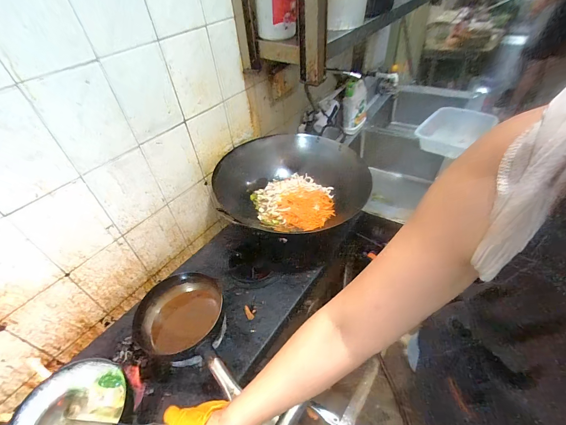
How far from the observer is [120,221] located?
2.505 feet

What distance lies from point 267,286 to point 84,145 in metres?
0.57

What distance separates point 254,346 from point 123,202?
1.644ft

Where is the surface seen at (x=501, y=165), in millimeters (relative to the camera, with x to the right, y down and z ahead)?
(154, -33, 199)

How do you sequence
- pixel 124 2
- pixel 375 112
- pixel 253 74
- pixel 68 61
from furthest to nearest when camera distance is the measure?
1. pixel 375 112
2. pixel 253 74
3. pixel 124 2
4. pixel 68 61

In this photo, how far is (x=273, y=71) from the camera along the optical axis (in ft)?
3.28

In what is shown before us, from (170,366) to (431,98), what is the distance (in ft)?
8.61

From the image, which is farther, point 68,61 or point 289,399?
point 68,61

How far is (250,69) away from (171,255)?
27.20 inches

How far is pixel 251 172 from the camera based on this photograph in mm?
1076

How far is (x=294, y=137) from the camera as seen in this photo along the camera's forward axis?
1.12 m

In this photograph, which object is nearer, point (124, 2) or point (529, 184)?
point (529, 184)

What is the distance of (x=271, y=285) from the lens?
80.8cm

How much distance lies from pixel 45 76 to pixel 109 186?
0.26 m

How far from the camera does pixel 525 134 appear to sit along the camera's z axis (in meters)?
0.19

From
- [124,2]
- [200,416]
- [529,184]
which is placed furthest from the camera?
[124,2]

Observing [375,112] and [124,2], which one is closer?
[124,2]

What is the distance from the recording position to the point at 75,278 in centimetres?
72.6

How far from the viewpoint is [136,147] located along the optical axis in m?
0.74

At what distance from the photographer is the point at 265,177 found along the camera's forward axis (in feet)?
3.59

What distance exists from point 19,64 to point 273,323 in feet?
2.43

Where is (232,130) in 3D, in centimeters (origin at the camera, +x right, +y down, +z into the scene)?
(-18.2, -29.3, 101.3)

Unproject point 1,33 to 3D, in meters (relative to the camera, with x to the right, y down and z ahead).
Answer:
(-0.466, -0.297, 0.469)
